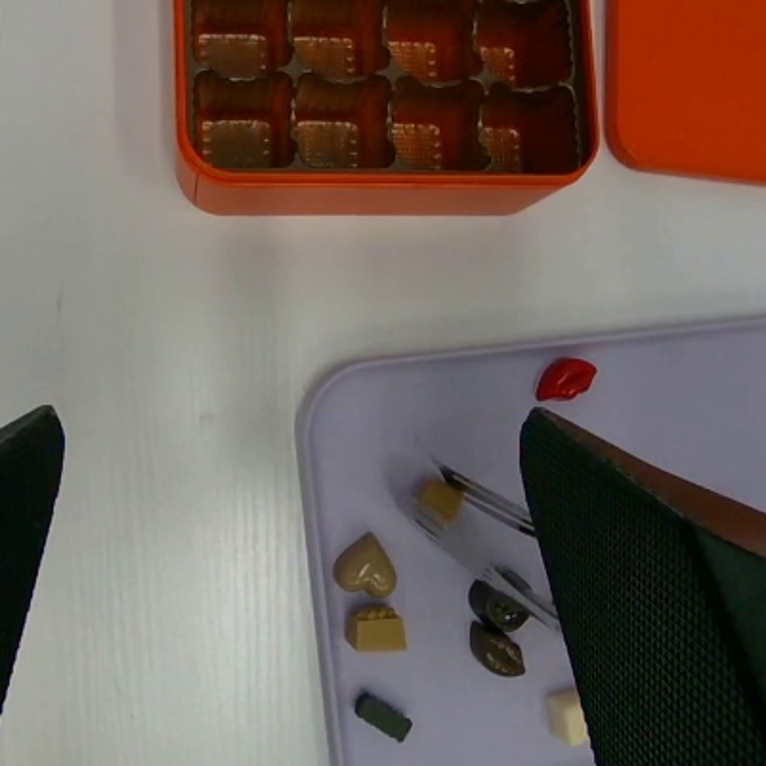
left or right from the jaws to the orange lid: right
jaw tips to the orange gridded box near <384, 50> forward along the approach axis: 9.8 in
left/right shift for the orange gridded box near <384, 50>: right 1.7 in
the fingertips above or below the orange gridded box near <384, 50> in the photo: below
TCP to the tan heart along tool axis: 2.3 in
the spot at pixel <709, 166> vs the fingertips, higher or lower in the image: higher
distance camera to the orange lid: 16.3 in
